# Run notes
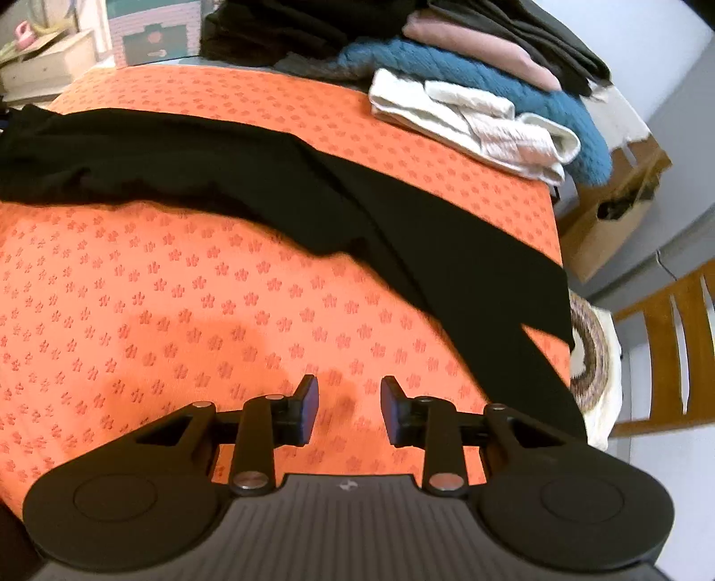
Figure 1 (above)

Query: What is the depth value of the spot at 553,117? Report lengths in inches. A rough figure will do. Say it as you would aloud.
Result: Twelve inches
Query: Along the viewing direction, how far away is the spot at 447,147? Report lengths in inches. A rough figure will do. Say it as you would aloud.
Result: Fourteen inches
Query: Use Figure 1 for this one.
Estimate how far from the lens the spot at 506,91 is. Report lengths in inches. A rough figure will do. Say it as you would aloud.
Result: Twelve inches
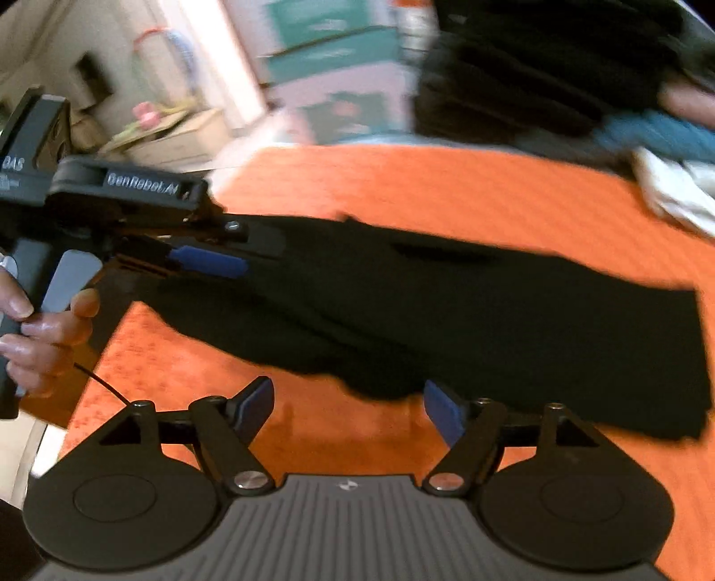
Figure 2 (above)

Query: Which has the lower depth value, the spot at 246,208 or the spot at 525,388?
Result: The spot at 525,388
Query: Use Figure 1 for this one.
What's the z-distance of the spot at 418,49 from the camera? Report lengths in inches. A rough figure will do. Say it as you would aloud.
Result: Eleven inches
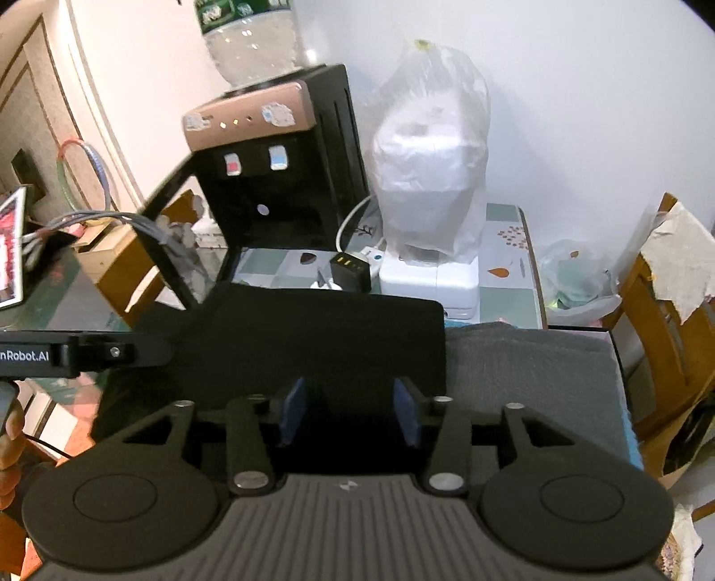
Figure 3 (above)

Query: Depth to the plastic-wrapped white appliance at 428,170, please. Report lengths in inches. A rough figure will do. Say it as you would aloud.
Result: Fourteen inches
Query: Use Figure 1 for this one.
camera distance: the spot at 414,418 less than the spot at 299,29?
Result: Yes
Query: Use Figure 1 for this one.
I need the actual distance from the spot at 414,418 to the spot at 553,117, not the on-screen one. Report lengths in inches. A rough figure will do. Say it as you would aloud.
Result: Sixteen inches
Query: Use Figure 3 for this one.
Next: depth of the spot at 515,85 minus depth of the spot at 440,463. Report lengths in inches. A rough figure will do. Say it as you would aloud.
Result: Eighteen inches
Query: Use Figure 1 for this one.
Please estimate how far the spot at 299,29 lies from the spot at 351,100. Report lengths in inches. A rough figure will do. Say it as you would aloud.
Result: Four inches
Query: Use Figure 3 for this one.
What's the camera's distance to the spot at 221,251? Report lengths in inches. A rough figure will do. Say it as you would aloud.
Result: Twenty-nine inches
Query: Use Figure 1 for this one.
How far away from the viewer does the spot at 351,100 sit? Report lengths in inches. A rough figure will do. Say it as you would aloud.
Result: Thirteen inches
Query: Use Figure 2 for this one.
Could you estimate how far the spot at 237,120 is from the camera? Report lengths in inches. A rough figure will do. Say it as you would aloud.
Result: Ninety-one inches
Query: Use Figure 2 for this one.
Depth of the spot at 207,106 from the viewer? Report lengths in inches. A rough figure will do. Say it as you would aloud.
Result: Ninety-one inches
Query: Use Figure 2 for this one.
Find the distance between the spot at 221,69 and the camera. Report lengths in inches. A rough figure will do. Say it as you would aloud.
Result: Seventy-seven inches
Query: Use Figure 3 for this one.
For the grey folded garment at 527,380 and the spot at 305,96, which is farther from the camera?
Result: The spot at 305,96
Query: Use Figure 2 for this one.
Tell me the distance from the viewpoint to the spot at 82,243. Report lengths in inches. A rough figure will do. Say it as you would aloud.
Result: Six inches
